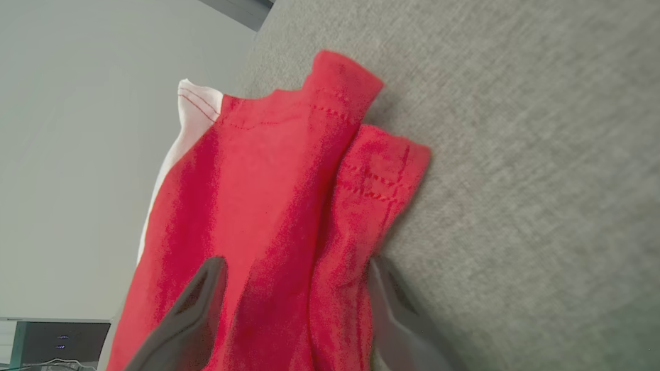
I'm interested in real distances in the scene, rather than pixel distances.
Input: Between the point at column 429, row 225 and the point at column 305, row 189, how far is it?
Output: ~36 mm
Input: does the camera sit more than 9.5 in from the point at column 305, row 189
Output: no
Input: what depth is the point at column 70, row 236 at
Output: I'd estimate 703 mm.
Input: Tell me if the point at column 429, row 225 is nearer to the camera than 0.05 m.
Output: no
